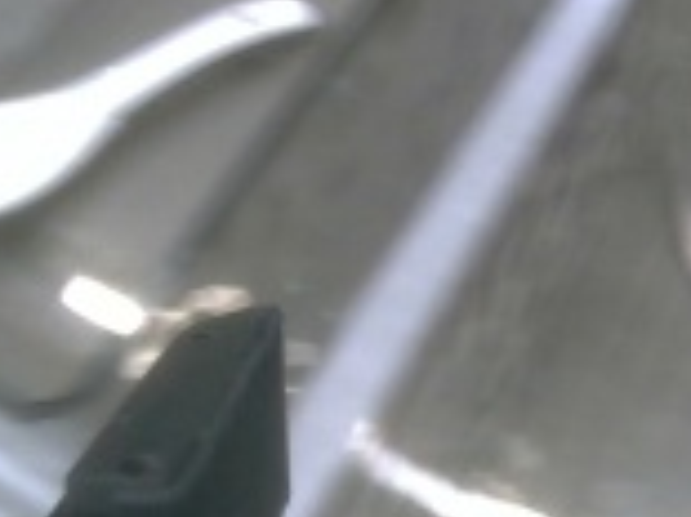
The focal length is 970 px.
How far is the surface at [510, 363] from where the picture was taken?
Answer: 22.0 centimeters
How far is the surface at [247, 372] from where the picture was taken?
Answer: 8.9 centimeters
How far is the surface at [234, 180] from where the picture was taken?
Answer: 18.7 centimeters
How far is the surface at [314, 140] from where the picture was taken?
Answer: 20.5 centimeters
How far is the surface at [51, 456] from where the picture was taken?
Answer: 25.3 centimeters
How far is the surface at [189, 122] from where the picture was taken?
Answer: 30.0 centimeters
